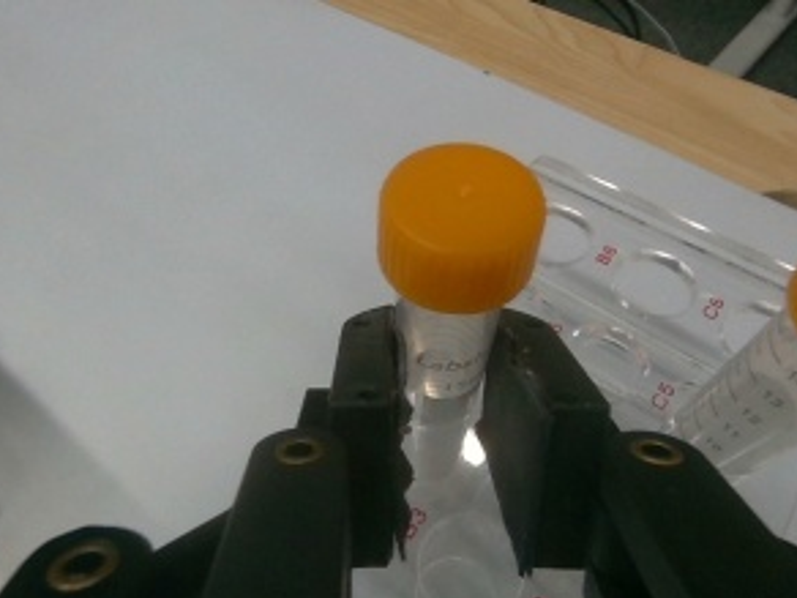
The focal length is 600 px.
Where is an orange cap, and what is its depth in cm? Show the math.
Location: (462, 197)
Edge pixels: (462, 146), (462, 312)
Apparent size = 312 - 146 = 166 px
Real size: about 1.8 cm
Distance = focal length * real size / apparent size = 600 * 1.8 / 166 = 6.5 cm
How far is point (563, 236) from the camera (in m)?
0.138
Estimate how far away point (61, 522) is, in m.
0.175
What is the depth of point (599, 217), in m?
0.139
